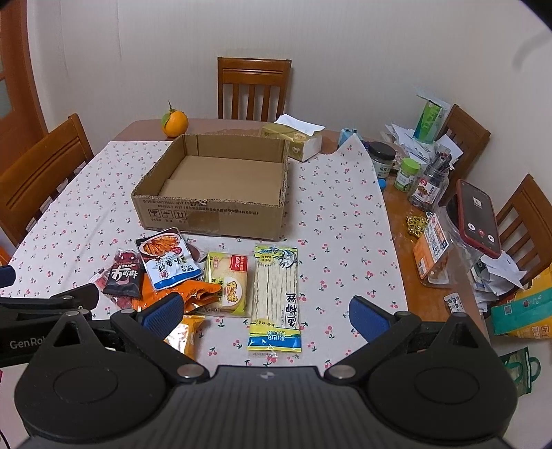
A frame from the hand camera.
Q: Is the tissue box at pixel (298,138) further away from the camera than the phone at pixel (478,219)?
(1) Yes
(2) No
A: 1
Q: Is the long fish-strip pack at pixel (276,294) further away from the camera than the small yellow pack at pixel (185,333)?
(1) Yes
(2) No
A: 1
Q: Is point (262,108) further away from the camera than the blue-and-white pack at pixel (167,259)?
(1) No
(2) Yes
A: 2
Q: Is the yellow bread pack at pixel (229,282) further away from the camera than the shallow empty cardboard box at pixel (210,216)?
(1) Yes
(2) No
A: 2
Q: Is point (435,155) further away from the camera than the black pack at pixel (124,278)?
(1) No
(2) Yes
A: 2
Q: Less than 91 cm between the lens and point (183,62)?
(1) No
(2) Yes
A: 1
